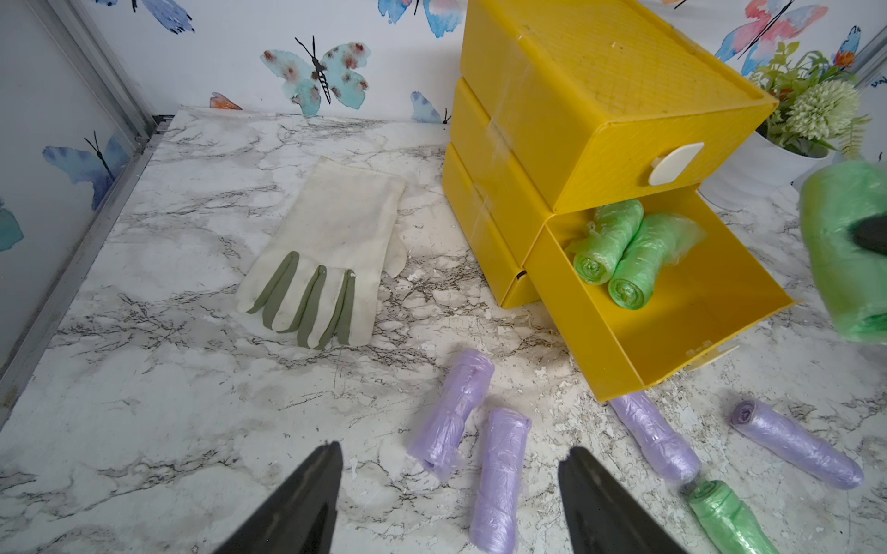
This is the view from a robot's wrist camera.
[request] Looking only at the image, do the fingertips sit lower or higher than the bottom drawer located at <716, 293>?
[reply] lower
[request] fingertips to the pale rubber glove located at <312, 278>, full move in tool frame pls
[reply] left by 151 millimeters; down by 65 millimeters; forward by 250 millimeters
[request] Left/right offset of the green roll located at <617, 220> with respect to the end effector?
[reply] right by 165 millimeters
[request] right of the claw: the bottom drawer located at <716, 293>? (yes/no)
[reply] yes
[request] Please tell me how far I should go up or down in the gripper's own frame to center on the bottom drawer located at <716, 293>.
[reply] down by 65 millimeters
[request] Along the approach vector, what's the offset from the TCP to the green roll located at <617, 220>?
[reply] 232 millimeters
